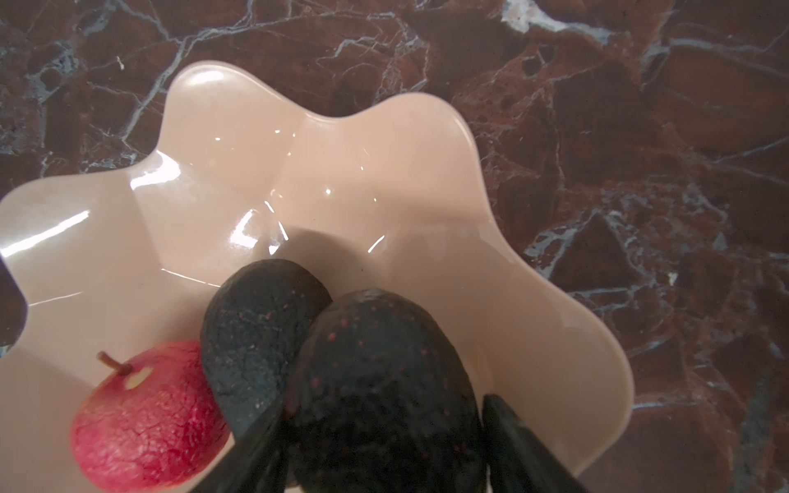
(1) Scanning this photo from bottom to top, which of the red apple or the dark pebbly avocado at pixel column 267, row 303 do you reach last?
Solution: the dark pebbly avocado
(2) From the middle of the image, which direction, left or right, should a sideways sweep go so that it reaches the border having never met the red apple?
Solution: right
